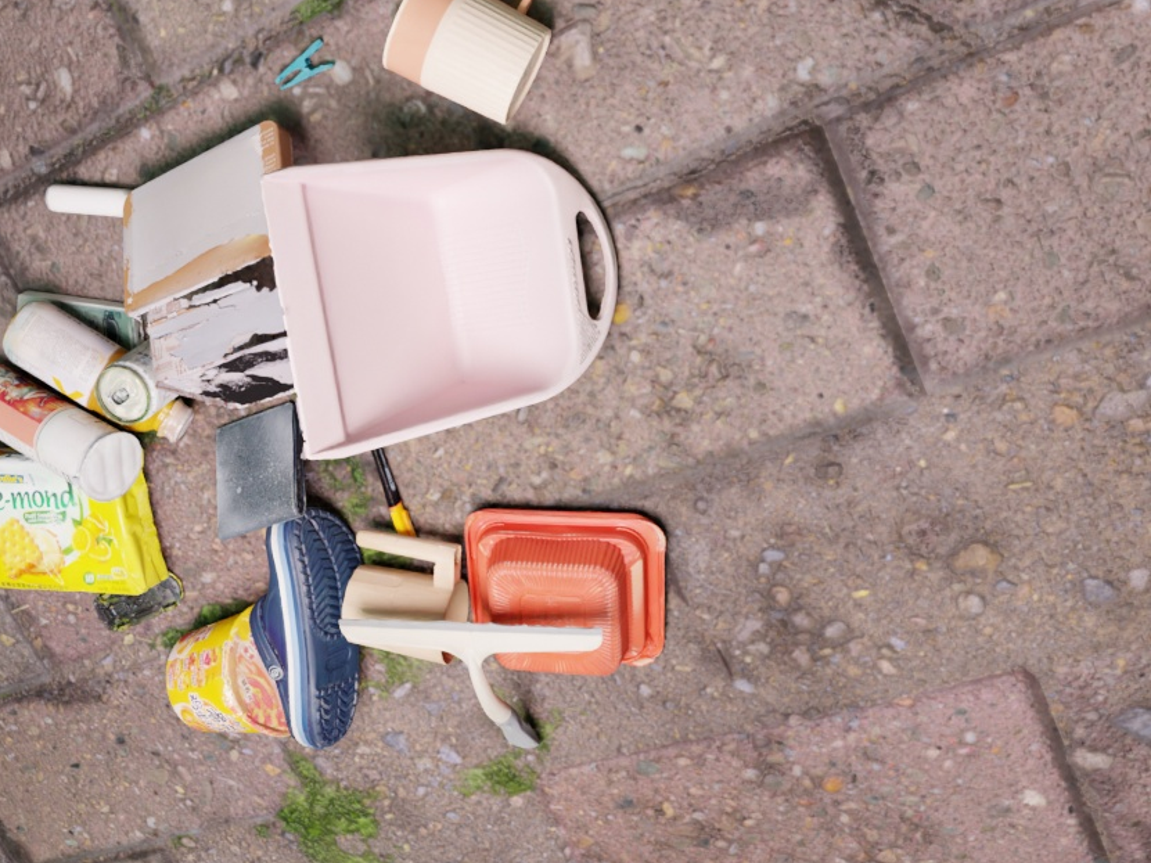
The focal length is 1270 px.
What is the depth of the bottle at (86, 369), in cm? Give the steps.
Opposite edges: (12, 319), (188, 427)
Actual span ≈ 19.9 cm
Apparent span = √((188 - 12)² + (427 - 319)²) = 206 px
Depth = focal length × actual span / apparent span = 1270 × 19.9 / 206 = 122.7 cm
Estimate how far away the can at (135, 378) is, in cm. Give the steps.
Opposite edges: (96, 400), (152, 359)
Actual span ≈ 6.4 cm
Apparent span = √((152 - 96)² + (400 - 359)²) = 69 px
Depth = focal length × actual span / apparent span = 1270 × 6.4 / 69 = 117.8 cm
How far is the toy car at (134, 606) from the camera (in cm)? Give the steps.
Opposite edges: (98, 615), (183, 589)
Actual span ≈ 9.6 cm
Apparent span = √((183 - 98)² + (615 - 589)²) = 89 px
Depth = focal length × actual span / apparent span = 1270 × 9.6 / 89 = 137.0 cm
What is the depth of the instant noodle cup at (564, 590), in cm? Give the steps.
Opposite edges: (468, 589), (665, 589)
Actual span ≈ 18.2 cm
Apparent span = 665 - 468 = 197 px
Depth = focal length × actual span / apparent span = 1270 × 18.2 / 197 = 117.3 cm
